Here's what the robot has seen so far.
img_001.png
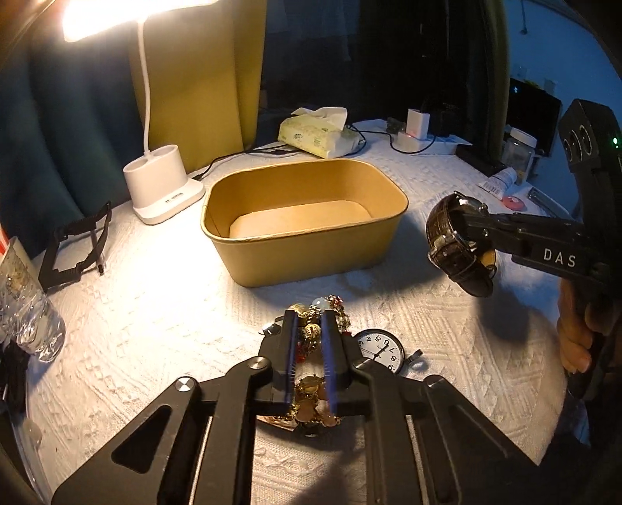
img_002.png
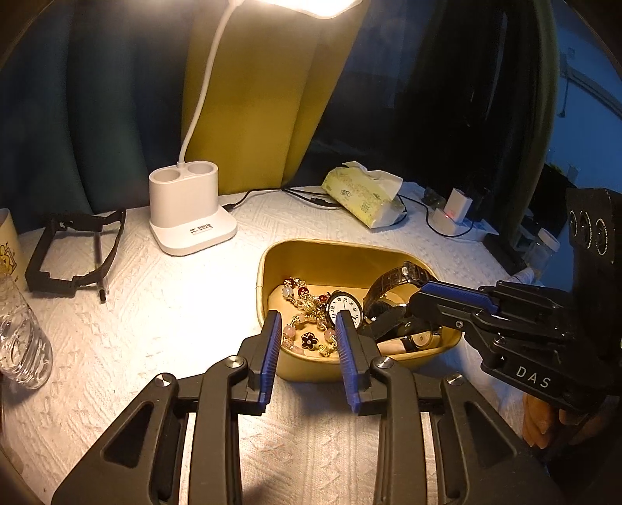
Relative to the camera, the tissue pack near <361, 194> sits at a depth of 34.5 cm.
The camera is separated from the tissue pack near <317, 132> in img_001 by 34.1 cm.
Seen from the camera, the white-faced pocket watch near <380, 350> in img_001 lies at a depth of 14.3 cm.
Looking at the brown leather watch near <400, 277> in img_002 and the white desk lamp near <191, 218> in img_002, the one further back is the white desk lamp.
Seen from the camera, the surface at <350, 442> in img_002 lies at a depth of 12.7 cm.
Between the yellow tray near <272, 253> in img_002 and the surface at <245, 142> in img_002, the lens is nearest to the yellow tray near <272, 253> in img_002.
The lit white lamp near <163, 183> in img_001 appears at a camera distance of 28.0 cm.
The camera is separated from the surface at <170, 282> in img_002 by 20.4 cm.
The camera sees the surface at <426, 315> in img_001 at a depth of 16.4 cm.
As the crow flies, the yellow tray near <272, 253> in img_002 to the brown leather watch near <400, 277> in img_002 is 10.5 cm.
